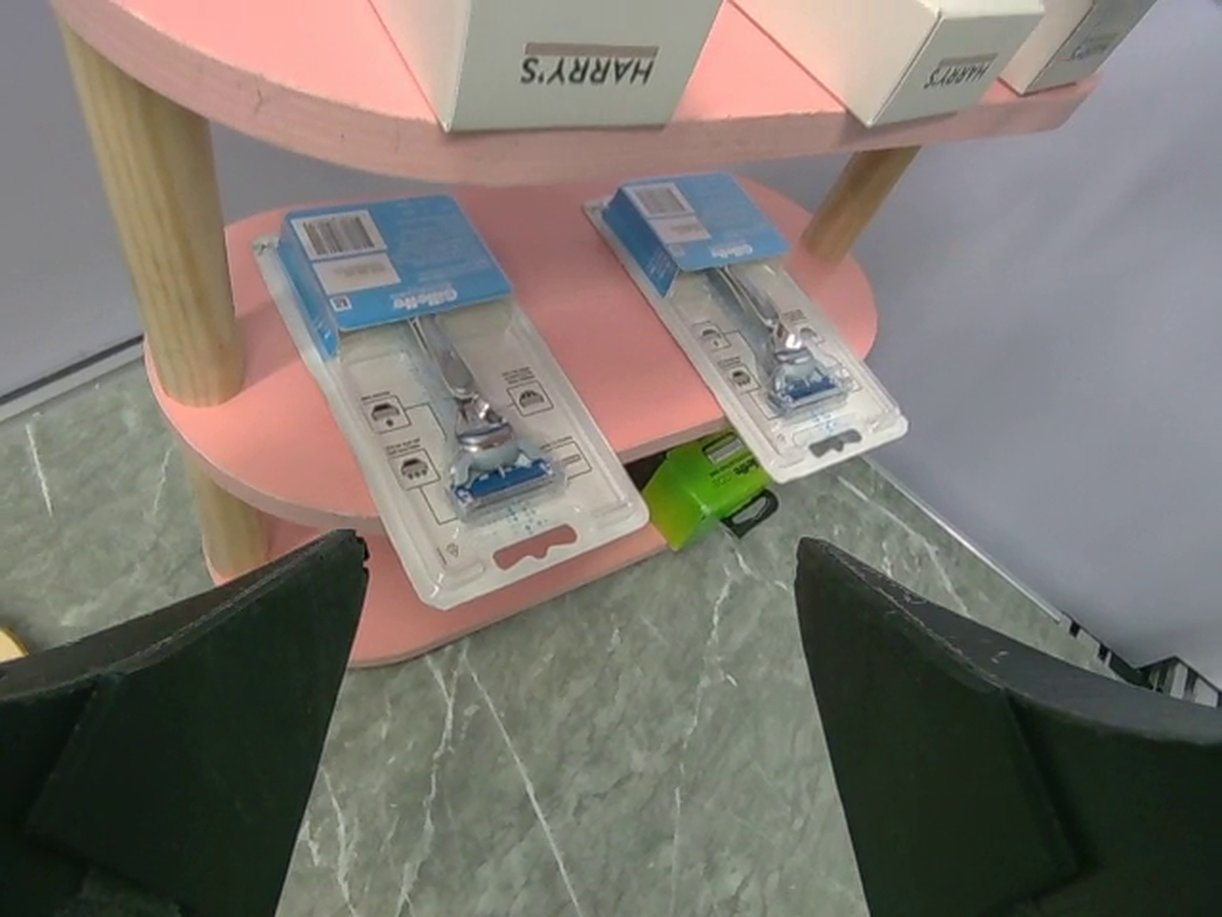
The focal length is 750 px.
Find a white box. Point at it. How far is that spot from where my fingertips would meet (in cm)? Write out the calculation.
Where the fingertips would meet: at (578, 552), depth ≈ 14.9 cm
White box: at (499, 65), depth ≈ 14.2 cm
Ahead = object depth - fingertip depth = 14.2 - 14.9 = -0.7 cm
Right of the fingertips ≈ -1.5 cm
Down from the fingertips ≈ -9.4 cm
Total distance = √(ahead² + right² + down²) = √((-0.7)² + (-1.5)² + (-9.4)²) = 9.5 cm
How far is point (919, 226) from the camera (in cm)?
57.4
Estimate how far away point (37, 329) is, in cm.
46.2
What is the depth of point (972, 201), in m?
0.542
